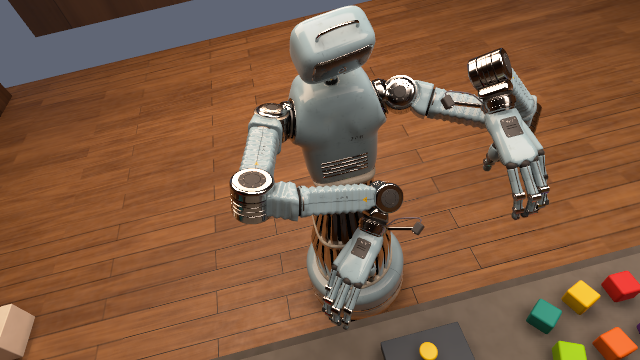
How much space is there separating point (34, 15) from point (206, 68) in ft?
8.461

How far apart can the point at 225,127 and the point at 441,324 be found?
237.5 cm

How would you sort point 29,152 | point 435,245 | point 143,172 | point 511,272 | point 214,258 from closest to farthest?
point 511,272
point 435,245
point 214,258
point 143,172
point 29,152

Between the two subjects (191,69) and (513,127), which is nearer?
(513,127)

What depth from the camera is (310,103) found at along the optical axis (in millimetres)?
1000

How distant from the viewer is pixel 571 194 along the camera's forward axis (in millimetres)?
2143

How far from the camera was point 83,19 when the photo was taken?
4.594 metres

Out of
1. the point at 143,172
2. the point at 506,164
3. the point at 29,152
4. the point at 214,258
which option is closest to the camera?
the point at 506,164

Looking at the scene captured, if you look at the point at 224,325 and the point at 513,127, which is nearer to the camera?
the point at 513,127

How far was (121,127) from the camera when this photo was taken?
3.168m

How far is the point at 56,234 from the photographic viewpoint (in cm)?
249.4

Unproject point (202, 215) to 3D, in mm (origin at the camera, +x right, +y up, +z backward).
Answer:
(-747, -226, -2424)

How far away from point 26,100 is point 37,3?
1.497m

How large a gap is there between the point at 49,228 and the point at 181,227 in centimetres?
94.7

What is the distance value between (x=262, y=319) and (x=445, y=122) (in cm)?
177.0

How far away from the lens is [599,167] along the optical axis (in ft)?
7.334

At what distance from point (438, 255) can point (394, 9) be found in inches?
109.42

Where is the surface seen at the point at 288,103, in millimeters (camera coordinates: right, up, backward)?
(-87, 212, -1055)

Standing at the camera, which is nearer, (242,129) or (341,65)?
(341,65)

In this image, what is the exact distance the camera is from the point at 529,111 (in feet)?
2.847

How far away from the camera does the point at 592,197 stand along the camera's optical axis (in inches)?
83.15

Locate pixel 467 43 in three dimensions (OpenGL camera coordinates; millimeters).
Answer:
(1259, 1165, -3254)

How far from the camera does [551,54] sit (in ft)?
9.819
